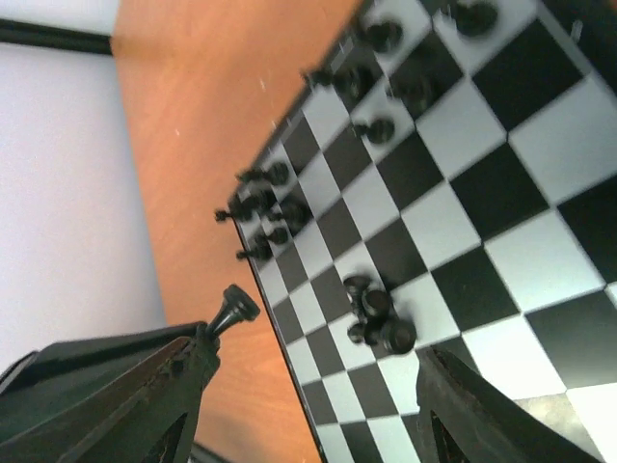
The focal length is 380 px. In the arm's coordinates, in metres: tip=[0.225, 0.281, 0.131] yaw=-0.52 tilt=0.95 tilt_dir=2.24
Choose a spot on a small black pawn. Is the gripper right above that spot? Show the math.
Small black pawn: pixel (380, 132)
Going straight down, the gripper lands at: (508, 279)
Error right in the picture ≈ -0.064 m
Error up in the picture ≈ 0.062 m
Picture right, in the arm's axes = (cos(yaw), sin(yaw)) = (cos(-0.52), sin(-0.52)) = (0.868, -0.497)
Picture up, in the arm's axes = (-sin(yaw), cos(yaw)) = (0.497, 0.868)
Move = error right · picture right + error up · picture up = -0.064 · (0.868, -0.497) + 0.062 · (0.497, 0.868) = (-0.025, 0.086) m
Goal = tip + move = (0.225, 0.281) + (-0.025, 0.086) = (0.200, 0.367) m
Distance to move = √((-0.025)² + 0.086²) = 0.090 m
Lined up (within 0.02 m)? 0.090 ≥ 0.02, so no
